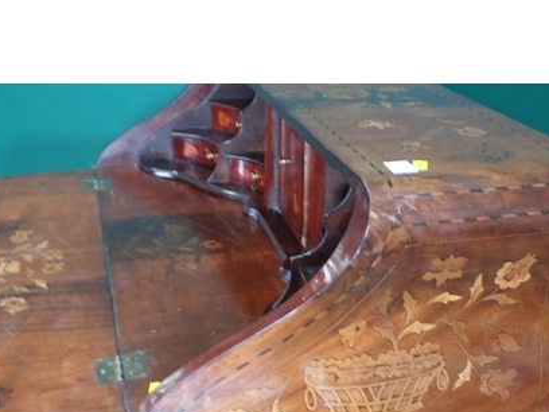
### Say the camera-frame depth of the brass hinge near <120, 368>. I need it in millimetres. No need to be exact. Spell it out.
one thousand seventy-eight millimetres

